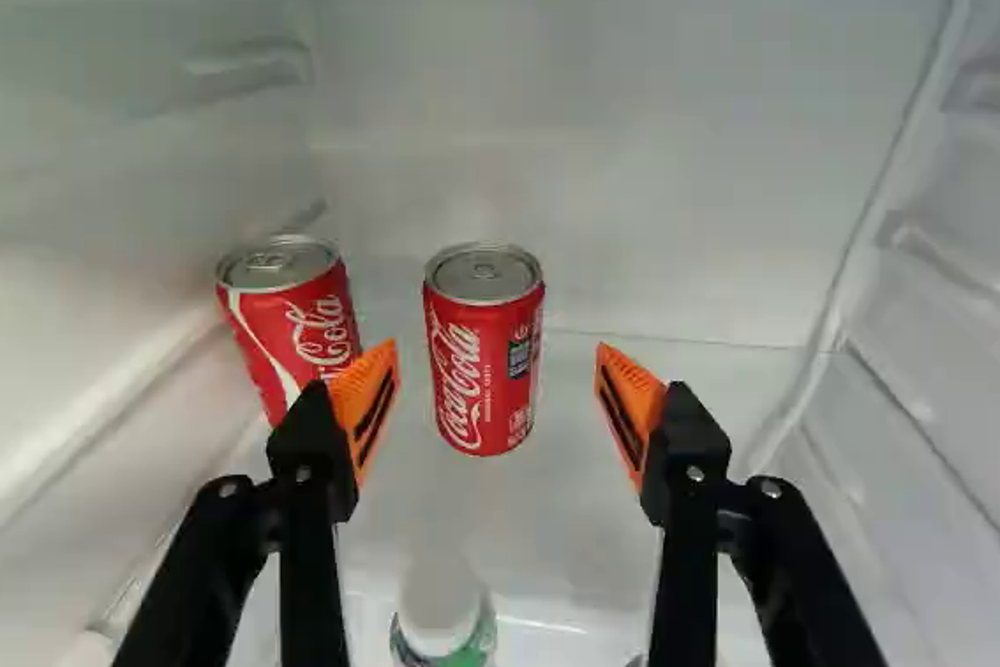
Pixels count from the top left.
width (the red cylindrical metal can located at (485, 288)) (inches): 2.2
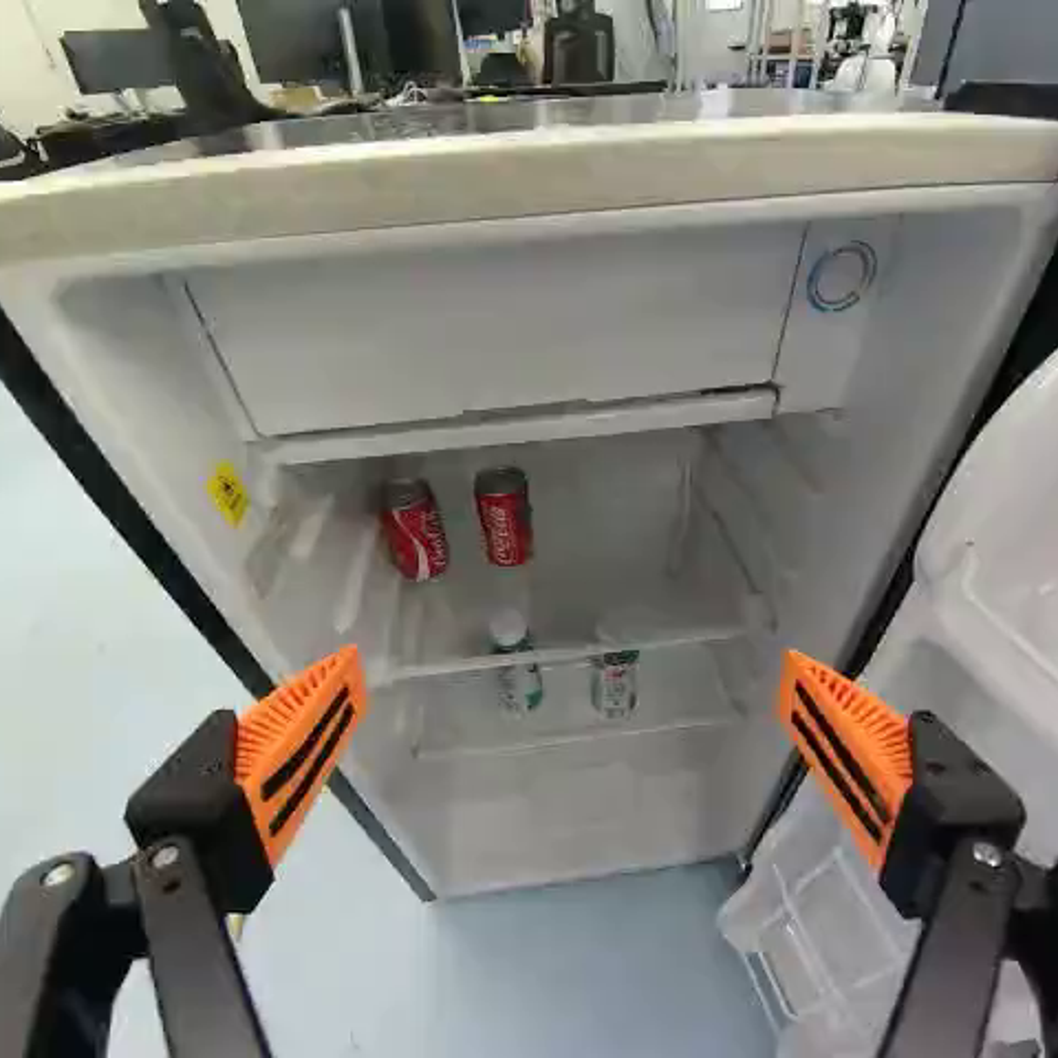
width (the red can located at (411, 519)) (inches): 2.3
